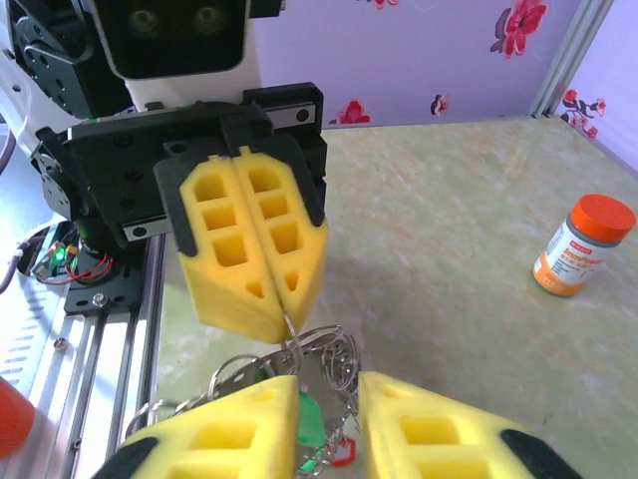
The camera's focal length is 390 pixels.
Along the tool axis, the orange-capped bottle near [599, 222] sits beyond the tool tip by 265 mm.
Horizontally, the orange-capped bottle near [599, 222] is offset from the gripper to the right.
